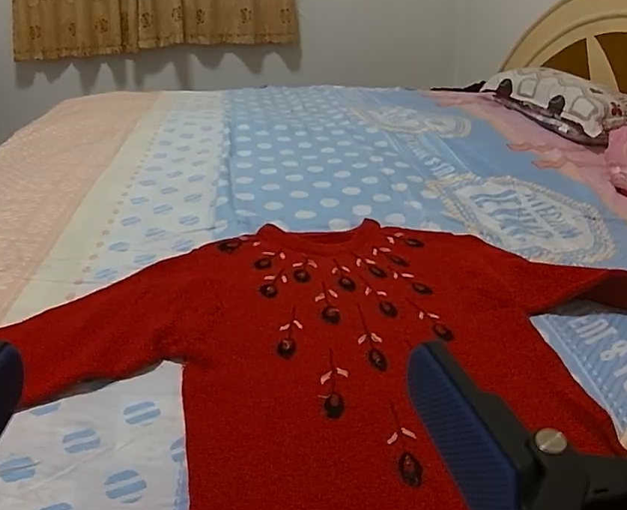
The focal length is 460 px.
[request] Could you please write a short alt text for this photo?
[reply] A red sweater with dark leaf-like decorations lies on a bed with a patterned sheet, seen between gripper fingers.
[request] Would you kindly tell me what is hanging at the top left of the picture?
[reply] It is a golden-tan curtain with a small pattern.
[request] Which one is more in the foreground, the bed near <151, 167> or point <419, 153>?
[reply] The bed near <151, 167>, by the look of it.
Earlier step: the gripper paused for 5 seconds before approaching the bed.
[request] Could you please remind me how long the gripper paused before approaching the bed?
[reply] 5 seconds
[request] what is distance of the point near <556, 100> to the camera
Give it in centimetres.
[reply] 120.5cm.
[request] The red sweater near <346, 377> is it farther from camera than point <544, 50>? Write 1 for yes and 0 for no.
[reply] 0
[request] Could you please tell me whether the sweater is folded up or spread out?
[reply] It is spread out, with its sleeves extended to either side.
